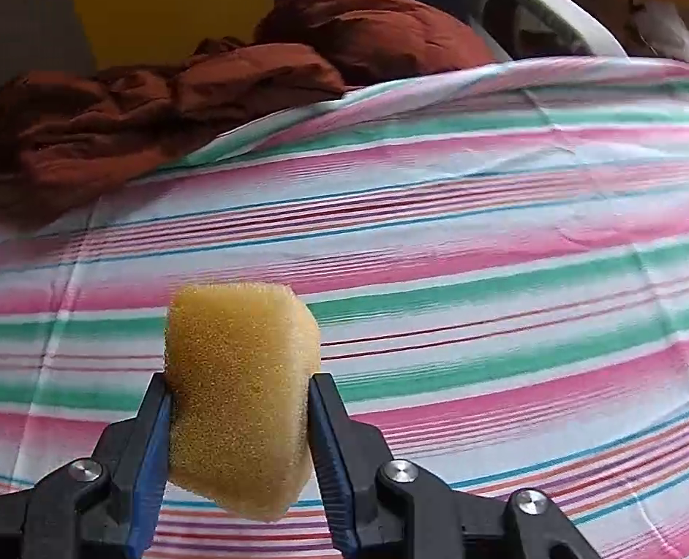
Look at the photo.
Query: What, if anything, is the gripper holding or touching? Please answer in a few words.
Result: A yellow sponge
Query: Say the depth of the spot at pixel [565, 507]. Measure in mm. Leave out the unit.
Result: 164
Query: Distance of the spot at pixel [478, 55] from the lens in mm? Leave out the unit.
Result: 475
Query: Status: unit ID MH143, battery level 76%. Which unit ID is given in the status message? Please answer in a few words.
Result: MH143
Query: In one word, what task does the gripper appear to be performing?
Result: Grasping
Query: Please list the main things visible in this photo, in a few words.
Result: Yellow sponge, striped cloth, reddish-brown fabric, black gripper jaws
